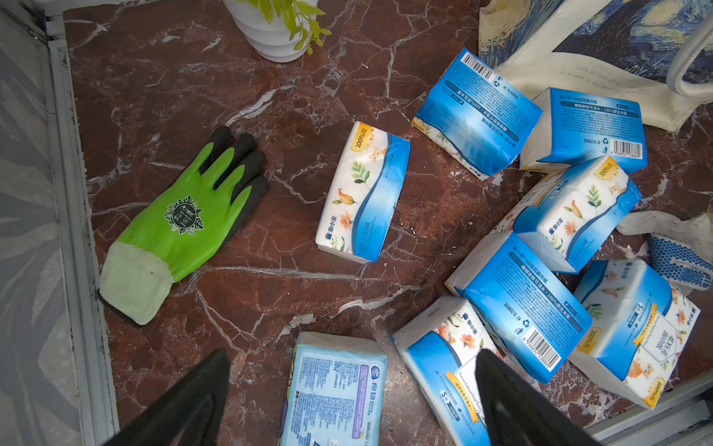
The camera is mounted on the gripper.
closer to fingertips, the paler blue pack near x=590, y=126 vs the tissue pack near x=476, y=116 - The tissue pack.
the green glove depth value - 30.1 centimeters.
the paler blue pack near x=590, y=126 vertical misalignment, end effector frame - Up: 4.6 centimeters.
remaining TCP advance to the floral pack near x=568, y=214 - 19.1 centimeters.
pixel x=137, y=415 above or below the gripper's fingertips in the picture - Below.
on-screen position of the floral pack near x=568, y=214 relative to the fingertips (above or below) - Above.
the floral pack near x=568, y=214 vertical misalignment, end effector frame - Down: 3.2 centimeters.
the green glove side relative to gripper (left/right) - Left.
